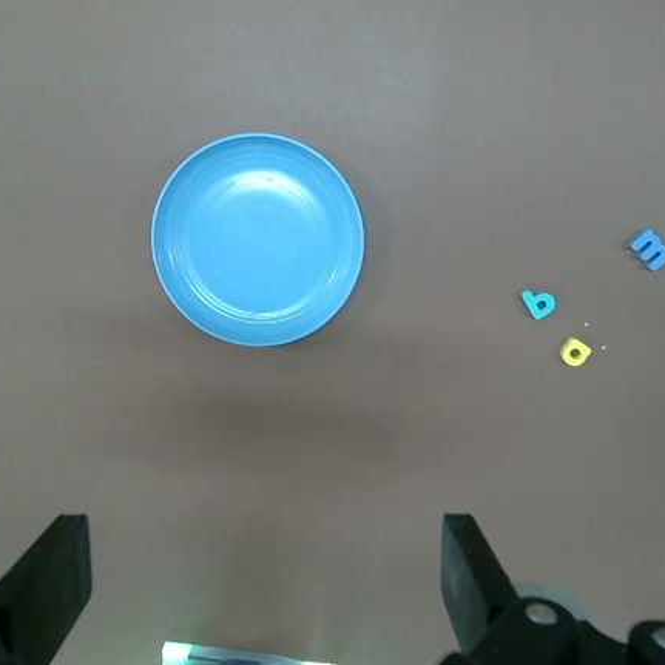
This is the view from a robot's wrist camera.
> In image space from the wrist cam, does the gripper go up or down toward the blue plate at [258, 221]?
up
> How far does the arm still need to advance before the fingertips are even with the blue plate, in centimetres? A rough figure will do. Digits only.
42
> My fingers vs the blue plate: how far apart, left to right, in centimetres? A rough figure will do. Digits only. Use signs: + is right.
-4
